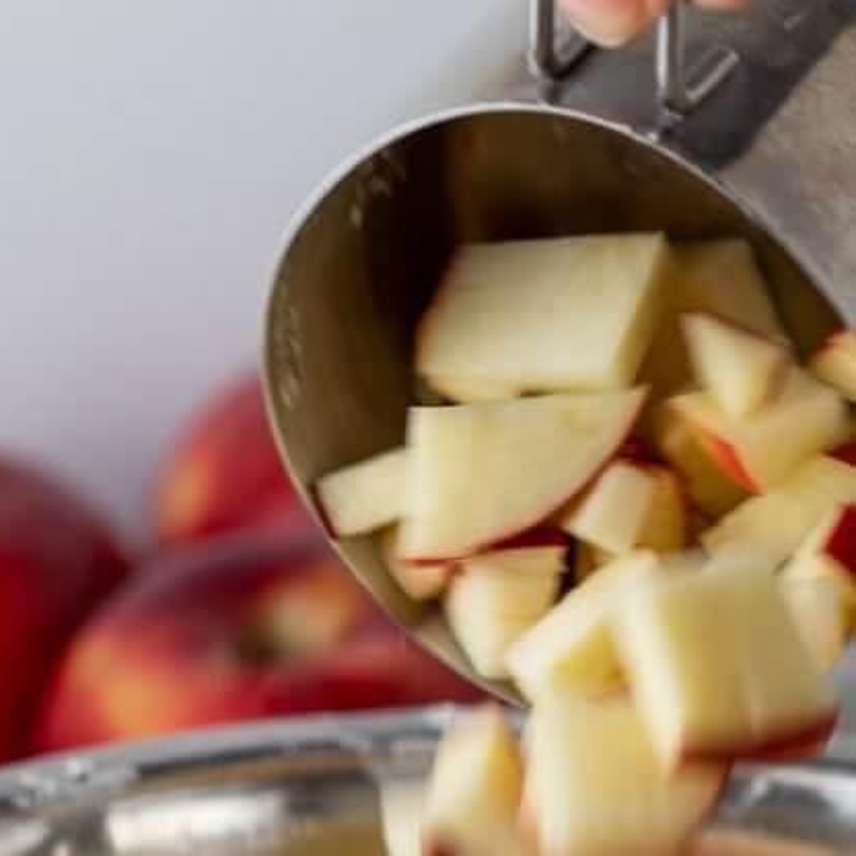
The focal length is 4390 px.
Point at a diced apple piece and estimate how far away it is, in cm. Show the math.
Pixel: (542, 315)
Edges: (416, 350), (665, 280)
Size in the image = √((665 − 416)² + (350 − 280)²) = 259 px
Real size ≈ 3.0 cm
Depth = focal length × real size ÷ size in the image = 4390 × 3.0 ÷ 259 = 50.8 cm
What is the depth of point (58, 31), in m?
0.775
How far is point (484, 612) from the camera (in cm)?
51.9
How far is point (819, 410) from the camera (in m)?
0.503
